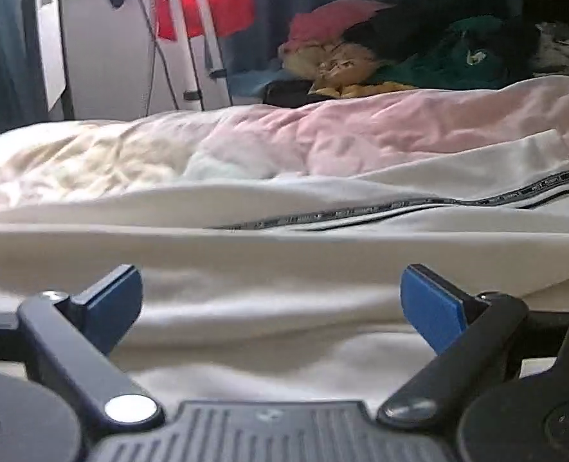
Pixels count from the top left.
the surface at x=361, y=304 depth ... 0.347 metres
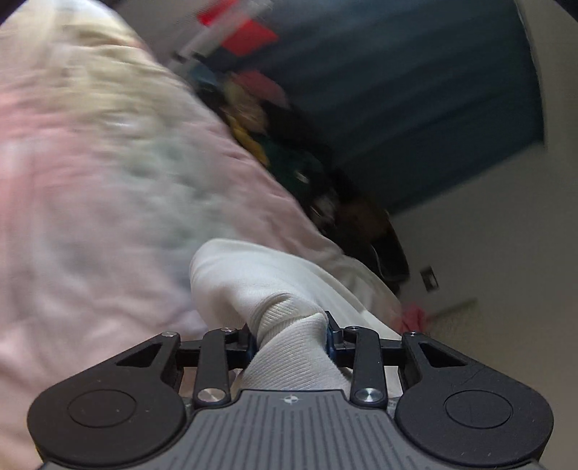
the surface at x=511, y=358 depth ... 1.101 metres
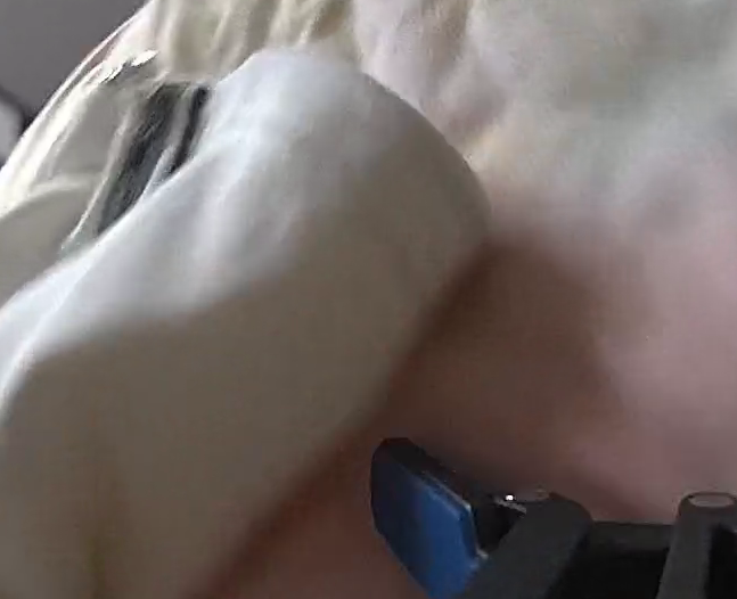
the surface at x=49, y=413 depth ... 0.121 metres
